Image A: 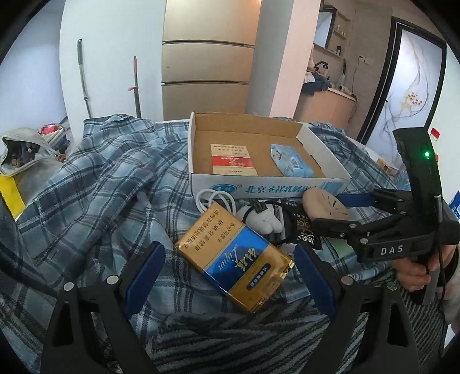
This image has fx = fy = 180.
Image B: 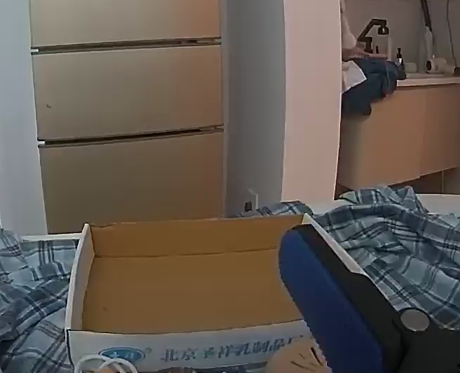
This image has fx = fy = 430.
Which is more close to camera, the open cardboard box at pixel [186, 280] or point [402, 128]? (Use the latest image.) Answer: The open cardboard box at pixel [186, 280].
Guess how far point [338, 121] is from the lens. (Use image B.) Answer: ~149.1 centimeters.
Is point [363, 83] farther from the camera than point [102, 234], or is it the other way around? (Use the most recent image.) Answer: Point [363, 83].
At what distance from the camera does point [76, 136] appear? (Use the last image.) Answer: ~107.2 centimeters.
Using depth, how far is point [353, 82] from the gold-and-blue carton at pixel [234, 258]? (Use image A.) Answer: ~224.2 centimeters.
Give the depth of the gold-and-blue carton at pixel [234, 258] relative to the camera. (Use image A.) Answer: ~13.2 centimeters.
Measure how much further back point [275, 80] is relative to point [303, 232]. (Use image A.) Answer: ~88.7 centimeters.
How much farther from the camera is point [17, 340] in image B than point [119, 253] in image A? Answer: 16.8 centimeters.
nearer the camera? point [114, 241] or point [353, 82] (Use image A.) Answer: Point [114, 241].
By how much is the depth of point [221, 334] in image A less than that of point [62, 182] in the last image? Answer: 99.7 centimeters.
